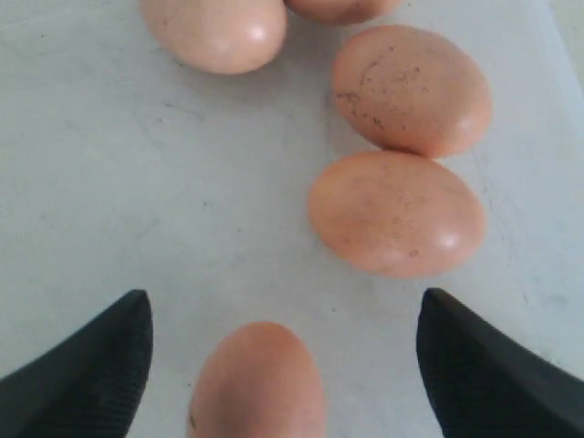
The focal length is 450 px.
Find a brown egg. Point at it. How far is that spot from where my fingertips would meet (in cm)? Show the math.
Where the fingertips would meet: pixel (288, 319), depth ≈ 12.0 cm
Brown egg: pixel (412, 93), depth ≈ 14.3 cm
Ahead = object depth − fingertip depth = 14.3 − 12.0 = 2.3 cm
Right of the fingertips ≈ 3.9 cm
Down from the fingertips ≈ -6.6 cm
Total distance = √(ahead² + right² + down²) = √(2.3² + 3.9² + (-6.6)²) = 8.0 cm
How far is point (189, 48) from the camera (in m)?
0.153
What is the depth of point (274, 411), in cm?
11.4
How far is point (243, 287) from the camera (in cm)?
17.7
